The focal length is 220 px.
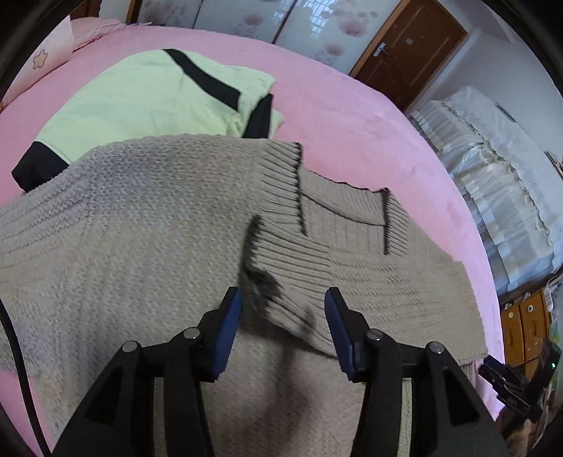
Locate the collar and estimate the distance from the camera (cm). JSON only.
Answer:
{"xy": [345, 214], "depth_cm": 22.3}

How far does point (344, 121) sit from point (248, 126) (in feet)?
1.037

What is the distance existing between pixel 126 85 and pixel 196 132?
133mm

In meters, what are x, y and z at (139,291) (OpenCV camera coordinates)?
(-0.087, 0.032, 0.109)

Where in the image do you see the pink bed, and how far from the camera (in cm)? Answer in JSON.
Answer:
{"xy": [352, 116], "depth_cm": 47.9}

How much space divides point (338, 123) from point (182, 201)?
0.385 metres

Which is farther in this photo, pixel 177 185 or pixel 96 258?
pixel 177 185

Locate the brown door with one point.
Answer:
(408, 46)

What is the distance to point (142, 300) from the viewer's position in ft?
0.354

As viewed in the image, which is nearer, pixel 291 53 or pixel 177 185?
pixel 177 185

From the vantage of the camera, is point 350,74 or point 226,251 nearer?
point 226,251

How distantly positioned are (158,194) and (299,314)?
0.412 ft

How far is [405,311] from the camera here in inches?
7.71

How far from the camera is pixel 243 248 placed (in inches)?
5.88

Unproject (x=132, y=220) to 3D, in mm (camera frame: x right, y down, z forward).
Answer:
(-102, -13, 123)

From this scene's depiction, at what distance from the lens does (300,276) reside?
0.154 meters

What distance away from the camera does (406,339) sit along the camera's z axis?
179 mm

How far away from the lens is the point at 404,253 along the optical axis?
23.9 centimetres

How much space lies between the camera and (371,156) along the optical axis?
367 millimetres

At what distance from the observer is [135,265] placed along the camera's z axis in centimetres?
11.4
